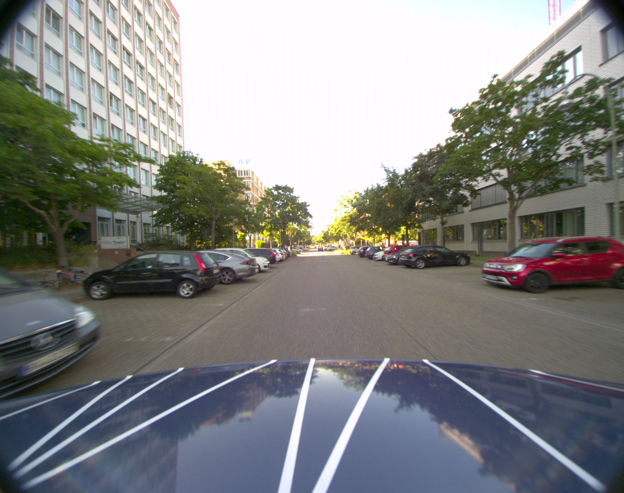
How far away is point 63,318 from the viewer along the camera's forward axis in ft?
9.53

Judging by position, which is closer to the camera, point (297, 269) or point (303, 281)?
point (303, 281)

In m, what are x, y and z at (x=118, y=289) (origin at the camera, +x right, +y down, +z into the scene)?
(-5.73, 1.19, 6.46)

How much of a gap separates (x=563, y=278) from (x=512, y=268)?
1203mm

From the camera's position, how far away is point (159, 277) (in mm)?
6523

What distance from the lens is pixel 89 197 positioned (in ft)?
30.0

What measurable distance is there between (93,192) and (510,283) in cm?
1530

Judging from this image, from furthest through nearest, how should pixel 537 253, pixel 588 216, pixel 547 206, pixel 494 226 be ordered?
pixel 494 226 > pixel 547 206 > pixel 588 216 > pixel 537 253

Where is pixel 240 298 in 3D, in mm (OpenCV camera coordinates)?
(-2464, 1658, 7379)

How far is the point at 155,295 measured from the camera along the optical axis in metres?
6.51

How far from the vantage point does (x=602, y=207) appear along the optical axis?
43.8ft

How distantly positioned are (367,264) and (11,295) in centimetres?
1806

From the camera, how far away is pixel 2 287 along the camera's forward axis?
9.48 feet

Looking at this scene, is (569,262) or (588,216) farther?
(588,216)

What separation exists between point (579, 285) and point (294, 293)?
857 centimetres

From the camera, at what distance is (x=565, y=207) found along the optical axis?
15.3 m

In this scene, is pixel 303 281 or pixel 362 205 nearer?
pixel 303 281

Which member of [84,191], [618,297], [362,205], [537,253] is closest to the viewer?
[618,297]

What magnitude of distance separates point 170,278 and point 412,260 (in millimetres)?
12316

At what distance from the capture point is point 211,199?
20870 mm

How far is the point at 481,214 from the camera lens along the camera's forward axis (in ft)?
75.5

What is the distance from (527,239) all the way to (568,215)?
319 cm

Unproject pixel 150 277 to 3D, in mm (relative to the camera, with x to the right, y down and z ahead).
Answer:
(-4802, 854, 6484)
